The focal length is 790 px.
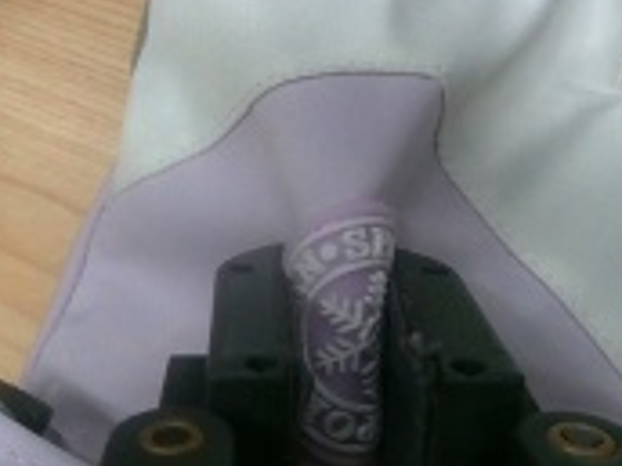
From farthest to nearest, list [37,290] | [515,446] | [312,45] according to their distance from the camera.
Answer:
[37,290]
[312,45]
[515,446]

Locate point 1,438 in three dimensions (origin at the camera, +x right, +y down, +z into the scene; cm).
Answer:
(-3.8, 2.5, 9.2)

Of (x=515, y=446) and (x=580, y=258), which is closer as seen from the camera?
(x=515, y=446)

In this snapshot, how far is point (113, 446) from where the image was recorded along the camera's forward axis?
67mm

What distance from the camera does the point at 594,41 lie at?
11.4 centimetres

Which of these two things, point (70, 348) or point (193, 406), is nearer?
point (193, 406)

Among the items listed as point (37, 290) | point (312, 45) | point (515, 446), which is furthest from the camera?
point (37, 290)

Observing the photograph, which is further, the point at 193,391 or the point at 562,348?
the point at 562,348

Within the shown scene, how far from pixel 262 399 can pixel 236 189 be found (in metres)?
0.035

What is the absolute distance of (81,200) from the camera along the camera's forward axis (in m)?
0.175

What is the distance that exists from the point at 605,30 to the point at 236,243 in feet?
0.194

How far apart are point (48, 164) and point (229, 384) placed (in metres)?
0.122

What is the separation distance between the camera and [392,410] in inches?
3.44

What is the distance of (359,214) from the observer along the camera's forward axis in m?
0.097

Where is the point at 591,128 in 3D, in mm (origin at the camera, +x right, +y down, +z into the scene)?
(38, -14, 113)

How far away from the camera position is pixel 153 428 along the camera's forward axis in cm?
7.1

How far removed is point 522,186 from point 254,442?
5.8cm

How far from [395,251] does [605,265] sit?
0.030 metres

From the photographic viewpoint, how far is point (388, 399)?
0.090 meters

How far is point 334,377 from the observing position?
3.64 inches

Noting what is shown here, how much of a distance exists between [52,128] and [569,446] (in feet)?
0.482

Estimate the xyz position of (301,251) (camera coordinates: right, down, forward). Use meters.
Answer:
(-0.001, 0.002, 0.097)

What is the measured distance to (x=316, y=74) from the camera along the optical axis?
9.4 cm
